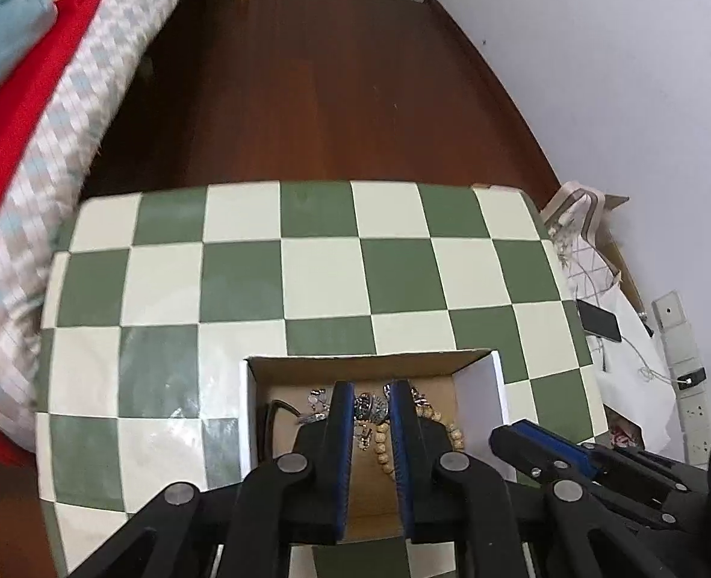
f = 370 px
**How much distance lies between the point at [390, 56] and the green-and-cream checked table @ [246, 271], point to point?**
approx. 1.412 m

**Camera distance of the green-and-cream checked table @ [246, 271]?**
approx. 0.327 m

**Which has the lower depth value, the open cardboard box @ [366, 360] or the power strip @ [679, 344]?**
the open cardboard box

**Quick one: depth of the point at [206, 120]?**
approx. 0.991 m

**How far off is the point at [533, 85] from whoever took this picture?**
approx. 1.090 m

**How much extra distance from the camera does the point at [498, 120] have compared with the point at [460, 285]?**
approx. 0.919 m

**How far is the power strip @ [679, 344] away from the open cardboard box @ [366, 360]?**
approx. 0.875 m

